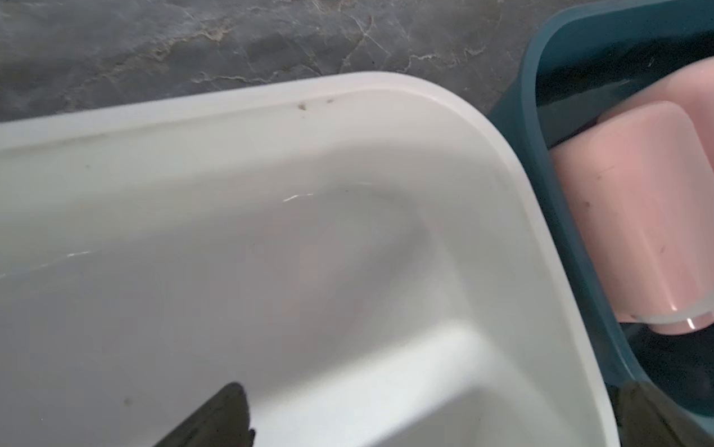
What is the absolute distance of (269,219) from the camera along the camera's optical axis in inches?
6.51

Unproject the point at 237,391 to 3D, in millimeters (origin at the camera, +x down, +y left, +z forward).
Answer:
(39, 28, 106)

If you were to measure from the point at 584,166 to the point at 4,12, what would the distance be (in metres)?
0.22

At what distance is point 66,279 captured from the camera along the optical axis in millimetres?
152

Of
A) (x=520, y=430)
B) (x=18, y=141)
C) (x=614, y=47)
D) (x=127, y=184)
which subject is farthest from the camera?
(x=614, y=47)

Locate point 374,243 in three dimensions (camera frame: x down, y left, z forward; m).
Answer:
(0.008, -0.010, 0.171)

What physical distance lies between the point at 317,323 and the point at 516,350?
0.08 meters

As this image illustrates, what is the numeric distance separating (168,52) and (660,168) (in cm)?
19.9

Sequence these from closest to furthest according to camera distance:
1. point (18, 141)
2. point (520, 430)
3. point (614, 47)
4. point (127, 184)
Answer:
point (18, 141)
point (127, 184)
point (520, 430)
point (614, 47)

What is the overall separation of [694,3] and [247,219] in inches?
9.60

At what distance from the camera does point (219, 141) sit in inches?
4.62

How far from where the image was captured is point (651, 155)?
4.44 inches

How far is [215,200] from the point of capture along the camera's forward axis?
0.15 meters

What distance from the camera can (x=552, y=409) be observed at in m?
0.13

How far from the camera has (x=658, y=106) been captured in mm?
118

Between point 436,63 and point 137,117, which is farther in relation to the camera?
point 436,63

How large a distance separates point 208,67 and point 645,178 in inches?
7.08

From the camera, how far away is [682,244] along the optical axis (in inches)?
4.26

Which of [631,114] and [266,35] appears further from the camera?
[266,35]

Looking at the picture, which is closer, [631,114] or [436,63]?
[631,114]

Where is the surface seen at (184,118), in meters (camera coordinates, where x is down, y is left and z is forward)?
(-0.025, 0.042, 0.105)

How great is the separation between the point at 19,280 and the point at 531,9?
27.0 centimetres

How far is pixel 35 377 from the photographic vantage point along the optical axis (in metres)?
0.15
